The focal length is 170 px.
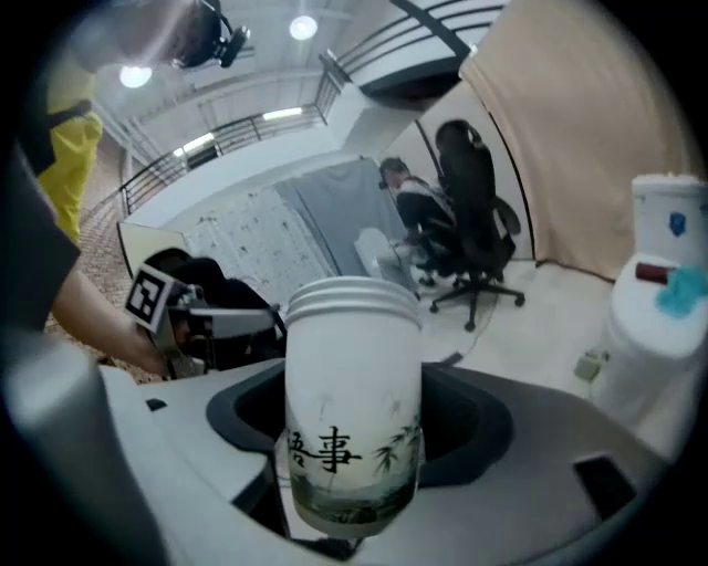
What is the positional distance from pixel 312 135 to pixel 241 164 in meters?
1.332

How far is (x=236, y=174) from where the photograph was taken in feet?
6.642

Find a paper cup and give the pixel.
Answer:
[352,398]

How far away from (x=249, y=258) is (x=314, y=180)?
118.5cm

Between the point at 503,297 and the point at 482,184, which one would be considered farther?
the point at 503,297

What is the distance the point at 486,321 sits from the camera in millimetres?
864

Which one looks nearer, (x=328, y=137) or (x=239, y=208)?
(x=239, y=208)

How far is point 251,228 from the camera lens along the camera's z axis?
164.0 cm

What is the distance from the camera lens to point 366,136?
240.8cm

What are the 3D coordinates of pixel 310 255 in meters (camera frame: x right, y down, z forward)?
(-0.512, -0.290, 1.874)

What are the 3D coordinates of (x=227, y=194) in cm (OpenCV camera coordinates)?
(-203.6, -139.4, 211.8)

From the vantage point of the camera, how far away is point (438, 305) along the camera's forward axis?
4.177 ft

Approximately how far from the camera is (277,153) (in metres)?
2.223

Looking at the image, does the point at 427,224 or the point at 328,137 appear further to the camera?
the point at 328,137

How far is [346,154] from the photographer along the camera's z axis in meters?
2.745

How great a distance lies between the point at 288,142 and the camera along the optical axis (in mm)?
2263

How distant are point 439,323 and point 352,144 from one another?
3.158m

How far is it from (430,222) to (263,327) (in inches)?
38.32
